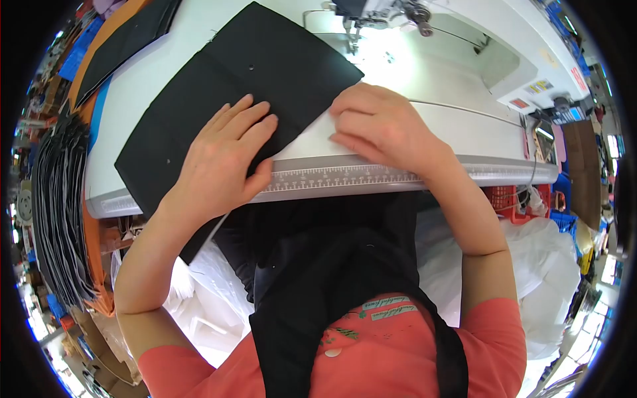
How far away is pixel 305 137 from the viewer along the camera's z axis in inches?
8.84

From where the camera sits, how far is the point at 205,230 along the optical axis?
223 millimetres

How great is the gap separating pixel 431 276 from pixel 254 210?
0.489 m

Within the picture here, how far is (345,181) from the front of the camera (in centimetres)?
24.3

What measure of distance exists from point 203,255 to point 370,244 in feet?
1.411

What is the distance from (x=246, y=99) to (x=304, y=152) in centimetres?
9.7

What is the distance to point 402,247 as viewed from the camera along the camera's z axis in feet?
1.361

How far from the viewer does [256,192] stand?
205mm

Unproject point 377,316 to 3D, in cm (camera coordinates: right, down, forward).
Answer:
(7.1, 13.7, 21.8)

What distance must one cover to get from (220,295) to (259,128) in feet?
1.542

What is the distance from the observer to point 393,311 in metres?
0.216

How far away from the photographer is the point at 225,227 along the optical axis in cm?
51.6

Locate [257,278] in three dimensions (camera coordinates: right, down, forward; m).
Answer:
(-0.139, 0.163, 0.423)

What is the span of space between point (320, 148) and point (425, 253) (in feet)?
1.641

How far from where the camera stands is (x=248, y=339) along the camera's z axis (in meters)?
0.198

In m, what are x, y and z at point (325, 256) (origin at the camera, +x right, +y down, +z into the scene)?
(0.009, 0.081, 0.319)

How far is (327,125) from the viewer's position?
0.734 ft
